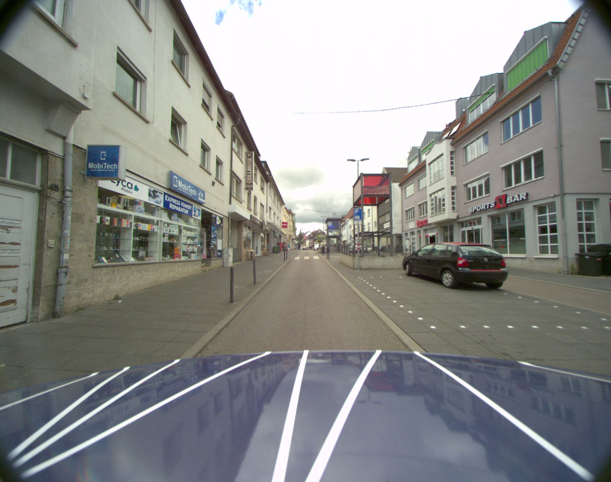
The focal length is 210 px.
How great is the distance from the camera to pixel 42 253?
3.79 meters

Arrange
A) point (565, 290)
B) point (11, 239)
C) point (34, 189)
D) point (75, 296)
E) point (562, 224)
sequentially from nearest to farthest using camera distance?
1. point (11, 239)
2. point (34, 189)
3. point (75, 296)
4. point (565, 290)
5. point (562, 224)

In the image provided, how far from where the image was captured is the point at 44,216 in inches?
151

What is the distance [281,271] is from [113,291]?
812 cm

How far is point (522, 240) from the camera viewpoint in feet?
41.4

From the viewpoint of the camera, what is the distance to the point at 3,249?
342cm

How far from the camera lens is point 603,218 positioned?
10258 mm

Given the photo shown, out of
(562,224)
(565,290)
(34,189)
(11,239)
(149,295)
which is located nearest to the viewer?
(11,239)

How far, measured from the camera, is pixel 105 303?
4977 millimetres

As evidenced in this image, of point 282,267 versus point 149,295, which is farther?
point 282,267

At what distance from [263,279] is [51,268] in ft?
21.7

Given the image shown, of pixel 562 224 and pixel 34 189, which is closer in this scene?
pixel 34 189

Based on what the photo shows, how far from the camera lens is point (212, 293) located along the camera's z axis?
679 centimetres

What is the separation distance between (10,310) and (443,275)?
389 inches

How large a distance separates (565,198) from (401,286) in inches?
401

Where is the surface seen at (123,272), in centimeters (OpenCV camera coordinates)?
(-468, 76, 549)

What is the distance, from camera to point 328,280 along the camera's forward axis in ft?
30.4

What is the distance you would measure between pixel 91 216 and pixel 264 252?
64.5 ft

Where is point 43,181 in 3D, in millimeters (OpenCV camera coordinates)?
(-4695, -1113, 3830)

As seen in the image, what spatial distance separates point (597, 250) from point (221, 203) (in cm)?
1815

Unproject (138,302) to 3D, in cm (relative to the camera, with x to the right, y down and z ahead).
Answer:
(-436, 154, 556)

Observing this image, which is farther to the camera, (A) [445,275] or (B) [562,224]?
(B) [562,224]

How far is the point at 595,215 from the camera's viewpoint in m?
10.4
